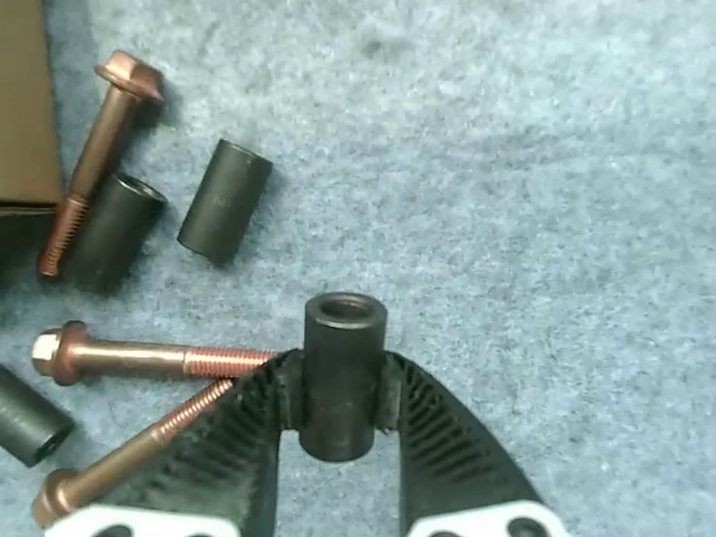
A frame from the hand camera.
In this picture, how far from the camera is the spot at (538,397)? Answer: 17.0 centimeters
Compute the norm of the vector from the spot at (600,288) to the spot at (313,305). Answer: 10.6 centimeters
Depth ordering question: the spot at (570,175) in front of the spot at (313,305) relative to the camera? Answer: no
